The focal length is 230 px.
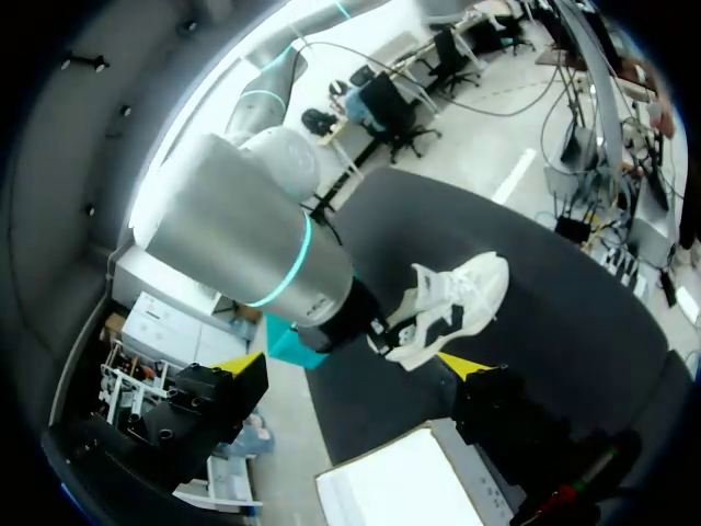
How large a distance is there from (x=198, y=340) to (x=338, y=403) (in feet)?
9.744

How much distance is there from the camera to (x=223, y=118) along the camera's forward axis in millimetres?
2221

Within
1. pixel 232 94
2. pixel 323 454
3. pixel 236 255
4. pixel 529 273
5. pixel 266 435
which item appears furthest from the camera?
pixel 232 94

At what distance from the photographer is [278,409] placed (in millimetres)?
1931

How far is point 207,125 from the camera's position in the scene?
2.181 meters

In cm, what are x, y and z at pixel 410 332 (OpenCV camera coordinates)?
(10.6, 11.5, 40.2)

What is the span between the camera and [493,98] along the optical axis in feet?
5.481

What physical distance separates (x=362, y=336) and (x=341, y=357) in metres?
0.087

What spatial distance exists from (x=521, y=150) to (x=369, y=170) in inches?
80.00

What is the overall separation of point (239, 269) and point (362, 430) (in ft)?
1.541

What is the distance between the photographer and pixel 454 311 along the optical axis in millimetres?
352

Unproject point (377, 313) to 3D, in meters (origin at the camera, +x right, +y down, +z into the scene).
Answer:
(0.032, 0.057, 0.292)

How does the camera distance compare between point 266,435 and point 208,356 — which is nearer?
point 266,435

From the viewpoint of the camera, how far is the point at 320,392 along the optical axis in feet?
1.902

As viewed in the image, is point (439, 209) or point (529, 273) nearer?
point (529, 273)

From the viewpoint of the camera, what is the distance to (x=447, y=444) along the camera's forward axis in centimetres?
23.2

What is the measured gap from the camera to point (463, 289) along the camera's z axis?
1.133ft

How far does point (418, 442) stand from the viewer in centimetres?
24.9

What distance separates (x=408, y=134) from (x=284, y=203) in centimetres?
262.6

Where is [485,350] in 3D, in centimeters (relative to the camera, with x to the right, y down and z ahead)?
(23.2, 14.0, 33.6)

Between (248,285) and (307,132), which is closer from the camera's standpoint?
(248,285)

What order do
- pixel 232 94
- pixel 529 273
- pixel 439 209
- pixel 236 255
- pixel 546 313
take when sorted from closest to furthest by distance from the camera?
1. pixel 236 255
2. pixel 546 313
3. pixel 529 273
4. pixel 439 209
5. pixel 232 94

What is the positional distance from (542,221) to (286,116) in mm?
3053
